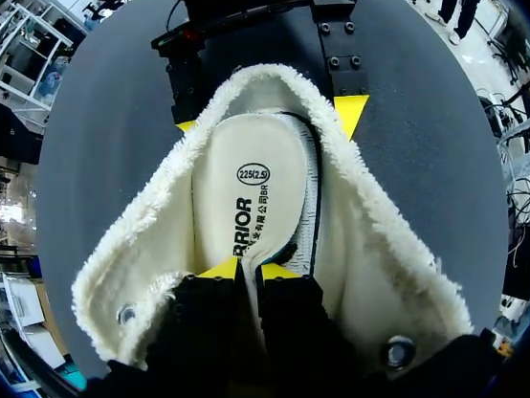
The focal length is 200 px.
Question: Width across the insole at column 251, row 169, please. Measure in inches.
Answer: 2.1 inches.

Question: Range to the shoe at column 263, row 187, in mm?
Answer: 92 millimeters.

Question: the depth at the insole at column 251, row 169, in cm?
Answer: 9.2 centimeters.

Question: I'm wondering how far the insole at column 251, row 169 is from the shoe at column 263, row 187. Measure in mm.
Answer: 10 millimeters.

